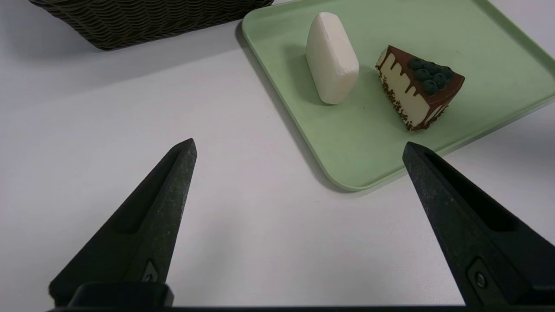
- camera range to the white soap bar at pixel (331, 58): 27.7 cm.
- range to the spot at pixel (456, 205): 8.6 cm.
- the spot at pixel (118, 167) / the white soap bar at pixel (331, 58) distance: 23.3 cm.
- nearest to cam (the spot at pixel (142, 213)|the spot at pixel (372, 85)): The spot at pixel (142, 213).
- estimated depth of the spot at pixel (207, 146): 28.4 cm.
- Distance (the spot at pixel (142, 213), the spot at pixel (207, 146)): 20.8 cm.
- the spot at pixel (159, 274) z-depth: 8.3 cm.
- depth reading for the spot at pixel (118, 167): 26.5 cm.
